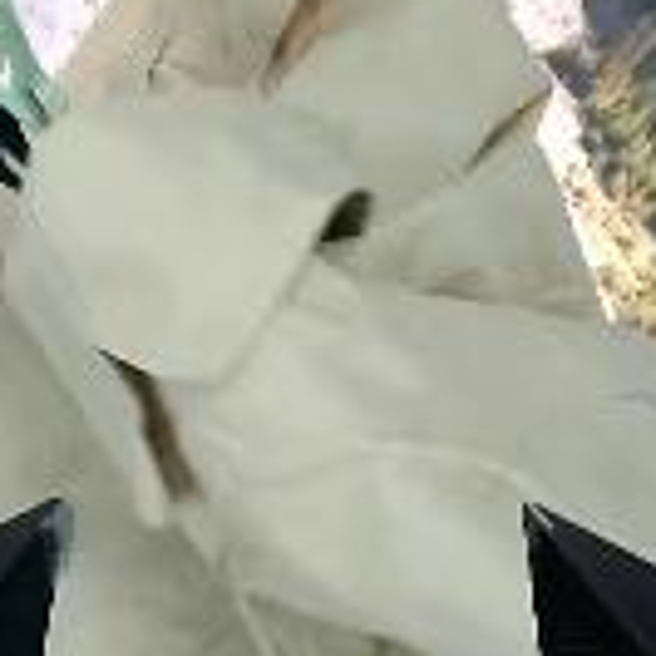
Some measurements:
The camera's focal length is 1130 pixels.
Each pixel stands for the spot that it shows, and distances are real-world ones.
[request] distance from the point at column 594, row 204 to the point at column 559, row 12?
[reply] 10.2 cm
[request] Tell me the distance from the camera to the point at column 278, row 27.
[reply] 57.0 cm
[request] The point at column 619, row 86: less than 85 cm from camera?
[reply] Yes
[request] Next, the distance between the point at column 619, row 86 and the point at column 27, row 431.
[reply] 35.2 cm
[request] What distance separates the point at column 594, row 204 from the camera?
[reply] 58.0 cm
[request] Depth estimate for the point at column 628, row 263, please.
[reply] 56.2 cm
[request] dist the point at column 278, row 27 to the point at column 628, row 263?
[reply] 20.8 cm
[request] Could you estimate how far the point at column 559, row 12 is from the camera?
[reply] 59.8 cm
